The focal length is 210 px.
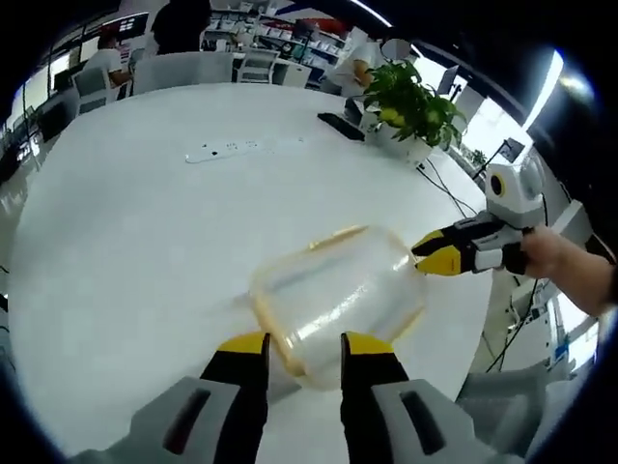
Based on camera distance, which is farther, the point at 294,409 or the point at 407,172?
the point at 407,172

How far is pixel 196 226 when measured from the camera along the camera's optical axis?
22.8cm

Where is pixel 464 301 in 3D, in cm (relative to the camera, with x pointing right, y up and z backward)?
(33.1, -12.8, -31.5)

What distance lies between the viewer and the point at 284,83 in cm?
242.7

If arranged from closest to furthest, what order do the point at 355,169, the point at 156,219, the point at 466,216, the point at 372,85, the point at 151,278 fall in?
the point at 151,278 < the point at 156,219 < the point at 355,169 < the point at 372,85 < the point at 466,216

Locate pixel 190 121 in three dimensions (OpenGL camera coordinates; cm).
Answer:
(-27.3, 28.0, -36.9)

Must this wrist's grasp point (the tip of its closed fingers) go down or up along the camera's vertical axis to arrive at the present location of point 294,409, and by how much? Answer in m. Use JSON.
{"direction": "down", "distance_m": 0.113}

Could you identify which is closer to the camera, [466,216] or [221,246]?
[221,246]

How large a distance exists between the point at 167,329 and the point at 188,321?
2.5cm

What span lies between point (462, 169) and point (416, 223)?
1426mm

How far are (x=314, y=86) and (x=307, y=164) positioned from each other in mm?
4457

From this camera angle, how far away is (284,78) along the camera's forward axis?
235.4cm

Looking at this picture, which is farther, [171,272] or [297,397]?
[171,272]

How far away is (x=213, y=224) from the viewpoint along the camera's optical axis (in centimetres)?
23.9

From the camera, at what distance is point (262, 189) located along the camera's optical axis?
30.1cm

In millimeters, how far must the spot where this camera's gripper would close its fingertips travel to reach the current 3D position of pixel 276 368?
89

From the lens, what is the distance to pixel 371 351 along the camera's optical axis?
0.079 m

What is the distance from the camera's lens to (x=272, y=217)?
0.276 metres

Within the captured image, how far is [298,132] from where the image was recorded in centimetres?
47.0

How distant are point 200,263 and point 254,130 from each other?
348 millimetres

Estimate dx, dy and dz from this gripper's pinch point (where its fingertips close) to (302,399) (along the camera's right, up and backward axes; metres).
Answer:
(-0.001, -0.106, -0.031)

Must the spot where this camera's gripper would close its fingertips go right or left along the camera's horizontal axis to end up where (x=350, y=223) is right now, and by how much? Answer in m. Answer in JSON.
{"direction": "right", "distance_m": 0.073}

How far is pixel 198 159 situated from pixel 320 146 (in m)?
0.283

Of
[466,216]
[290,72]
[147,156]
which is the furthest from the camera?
[290,72]

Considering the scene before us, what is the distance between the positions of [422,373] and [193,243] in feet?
1.125

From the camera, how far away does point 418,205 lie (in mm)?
459

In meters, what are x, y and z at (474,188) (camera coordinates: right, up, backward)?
(1.174, 0.352, -1.027)
